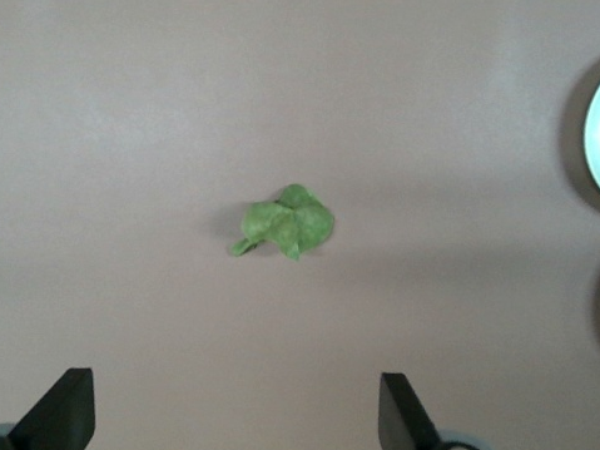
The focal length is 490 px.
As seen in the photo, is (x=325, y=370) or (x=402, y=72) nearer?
(x=402, y=72)

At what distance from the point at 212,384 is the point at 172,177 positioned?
250mm

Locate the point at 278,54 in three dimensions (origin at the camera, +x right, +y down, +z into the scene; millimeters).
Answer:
(-24, -187, 528)

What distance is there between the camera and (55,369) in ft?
1.872

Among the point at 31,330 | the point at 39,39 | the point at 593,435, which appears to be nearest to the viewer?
the point at 39,39

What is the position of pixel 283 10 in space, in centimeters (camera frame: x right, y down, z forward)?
(-1.8, -23.4, 52.2)

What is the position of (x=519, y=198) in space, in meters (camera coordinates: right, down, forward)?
(0.245, -0.030, 0.558)

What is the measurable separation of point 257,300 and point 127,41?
32.6cm

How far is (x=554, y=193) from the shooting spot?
559 millimetres

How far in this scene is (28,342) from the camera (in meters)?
0.565

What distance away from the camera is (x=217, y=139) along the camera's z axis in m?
0.539

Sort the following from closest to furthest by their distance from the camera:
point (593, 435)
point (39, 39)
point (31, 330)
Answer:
point (39, 39), point (31, 330), point (593, 435)

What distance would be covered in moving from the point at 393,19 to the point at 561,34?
0.596 feet

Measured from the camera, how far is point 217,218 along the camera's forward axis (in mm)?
552

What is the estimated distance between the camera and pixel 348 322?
0.573 m

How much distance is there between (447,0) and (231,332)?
0.442m

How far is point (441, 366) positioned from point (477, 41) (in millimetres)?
369

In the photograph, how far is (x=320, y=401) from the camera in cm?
58.5

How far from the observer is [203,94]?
53.2cm

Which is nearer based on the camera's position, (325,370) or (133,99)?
(133,99)

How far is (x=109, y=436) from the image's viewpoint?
584 mm

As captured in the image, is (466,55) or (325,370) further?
(325,370)

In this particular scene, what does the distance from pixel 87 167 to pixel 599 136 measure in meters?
0.567
